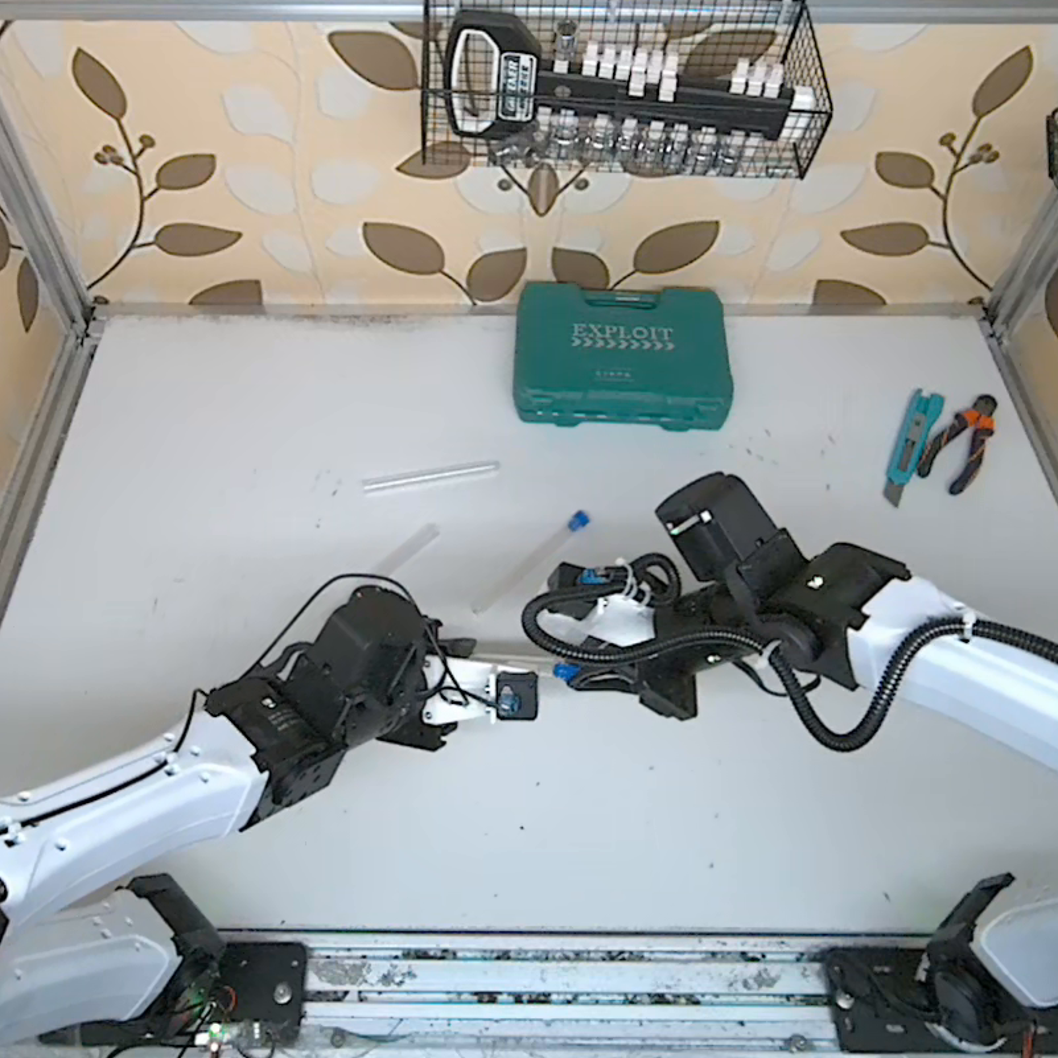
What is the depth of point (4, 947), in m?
0.430
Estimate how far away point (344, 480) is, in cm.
107.0
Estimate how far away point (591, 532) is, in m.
1.034
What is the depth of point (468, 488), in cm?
106.4
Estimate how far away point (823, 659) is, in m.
0.605
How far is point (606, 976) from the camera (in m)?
0.770
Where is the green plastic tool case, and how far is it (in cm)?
(676, 373), 111.0 cm
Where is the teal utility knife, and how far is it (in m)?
(919, 416), 1.112 m
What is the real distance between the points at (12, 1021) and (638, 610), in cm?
44.9
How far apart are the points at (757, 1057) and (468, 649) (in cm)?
37.4
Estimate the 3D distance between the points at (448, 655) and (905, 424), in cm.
64.7
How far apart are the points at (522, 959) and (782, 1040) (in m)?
0.206
